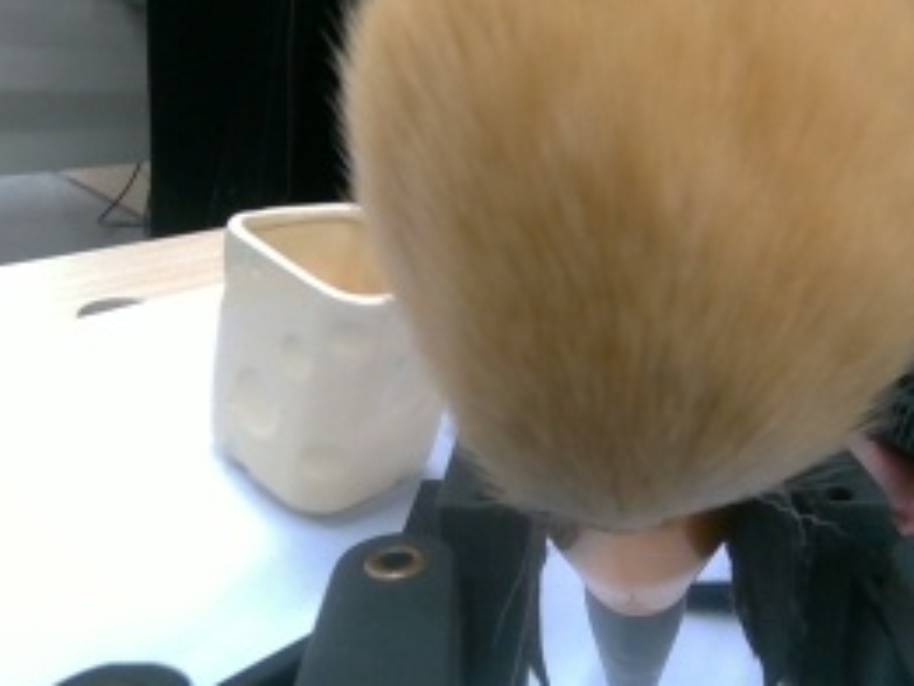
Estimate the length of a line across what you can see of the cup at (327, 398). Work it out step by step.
True span ~ 13.4 cm
Edges: (327, 204), (327, 512)
Apparent span = 512 - 204 = 308 px
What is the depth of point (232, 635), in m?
0.265
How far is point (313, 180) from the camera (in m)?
1.268
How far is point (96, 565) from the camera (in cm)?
27.1
